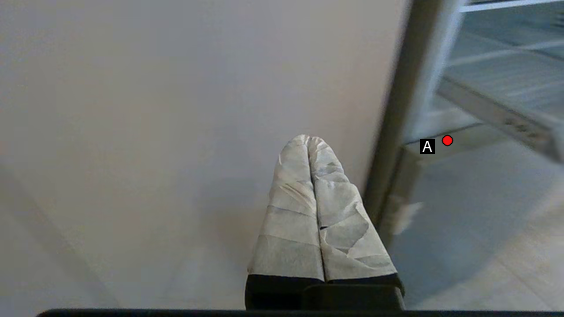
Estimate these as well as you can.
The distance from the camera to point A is 51 cm.
